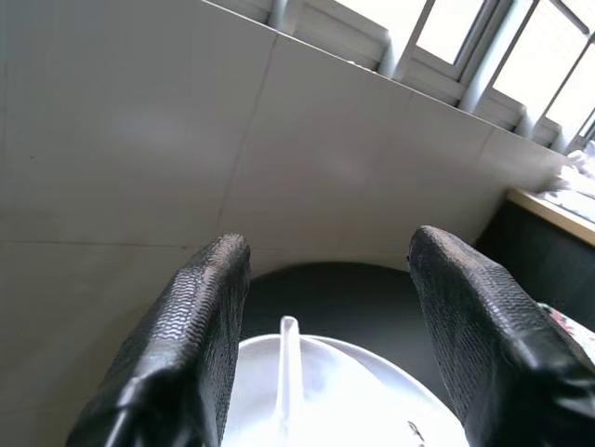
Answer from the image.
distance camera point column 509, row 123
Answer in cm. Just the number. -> 74.6
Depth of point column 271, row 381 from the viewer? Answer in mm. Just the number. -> 245
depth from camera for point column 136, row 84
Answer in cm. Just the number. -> 30.5
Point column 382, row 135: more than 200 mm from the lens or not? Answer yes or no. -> Yes.
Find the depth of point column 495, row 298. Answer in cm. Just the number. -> 6.5
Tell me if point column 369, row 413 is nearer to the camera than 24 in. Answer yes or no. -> Yes.
